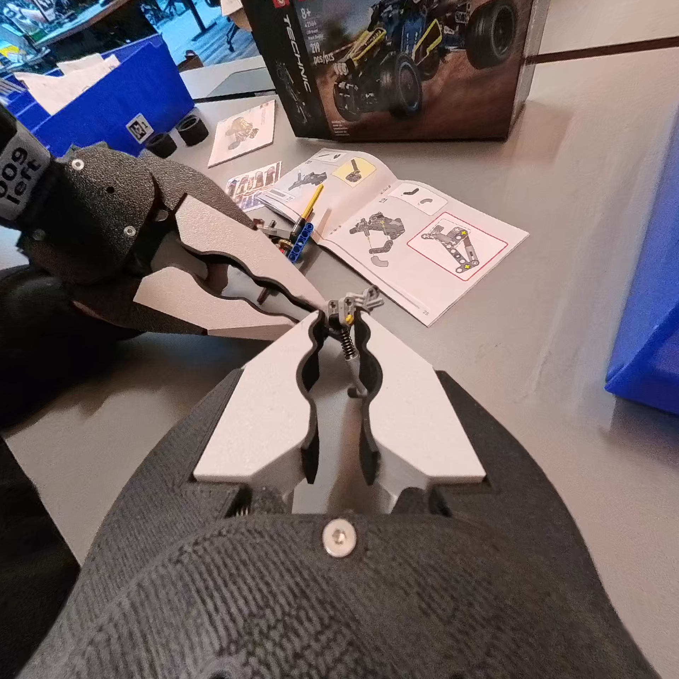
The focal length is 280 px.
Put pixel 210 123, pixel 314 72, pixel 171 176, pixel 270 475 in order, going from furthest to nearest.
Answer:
pixel 210 123 → pixel 314 72 → pixel 171 176 → pixel 270 475

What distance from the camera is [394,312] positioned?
20.7cm

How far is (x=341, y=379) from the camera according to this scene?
0.635 feet

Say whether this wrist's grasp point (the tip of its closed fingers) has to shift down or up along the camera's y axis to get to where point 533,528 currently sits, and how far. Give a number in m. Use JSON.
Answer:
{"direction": "down", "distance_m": 0.051}

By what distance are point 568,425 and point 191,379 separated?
252 mm

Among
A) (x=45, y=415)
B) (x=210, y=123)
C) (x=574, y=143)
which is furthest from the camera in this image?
(x=210, y=123)

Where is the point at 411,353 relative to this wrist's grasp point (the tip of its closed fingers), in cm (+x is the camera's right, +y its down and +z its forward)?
(2.6, 2.0, -5.1)

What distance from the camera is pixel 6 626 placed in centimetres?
15.4

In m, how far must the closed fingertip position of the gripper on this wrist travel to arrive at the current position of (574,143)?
0.26

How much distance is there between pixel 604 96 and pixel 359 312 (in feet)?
1.07

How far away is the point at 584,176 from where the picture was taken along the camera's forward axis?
0.22 meters

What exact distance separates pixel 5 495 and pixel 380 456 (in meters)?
0.30

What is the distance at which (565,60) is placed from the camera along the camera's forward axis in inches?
11.57

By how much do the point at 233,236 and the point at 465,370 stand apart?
154mm

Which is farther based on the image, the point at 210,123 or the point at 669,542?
the point at 210,123

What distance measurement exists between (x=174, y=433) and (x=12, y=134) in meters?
0.15

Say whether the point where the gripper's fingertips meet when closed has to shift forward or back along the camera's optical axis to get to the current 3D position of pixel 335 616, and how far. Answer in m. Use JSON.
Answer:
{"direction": "back", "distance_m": 0.111}

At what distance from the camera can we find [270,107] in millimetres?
446

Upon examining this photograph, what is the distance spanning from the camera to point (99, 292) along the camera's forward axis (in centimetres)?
14.7

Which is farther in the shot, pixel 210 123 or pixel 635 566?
pixel 210 123

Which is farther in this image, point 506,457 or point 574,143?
point 574,143

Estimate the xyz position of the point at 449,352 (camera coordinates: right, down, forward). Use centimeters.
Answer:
(7.0, 0.8, 18.1)

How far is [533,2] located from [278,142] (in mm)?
300

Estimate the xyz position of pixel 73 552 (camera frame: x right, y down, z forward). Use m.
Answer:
(-0.175, 0.140, 0.188)

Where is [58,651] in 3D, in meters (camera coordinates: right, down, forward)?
(-0.040, 0.045, 0.041)

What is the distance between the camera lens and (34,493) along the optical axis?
0.722 ft

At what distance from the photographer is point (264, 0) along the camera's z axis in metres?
0.26
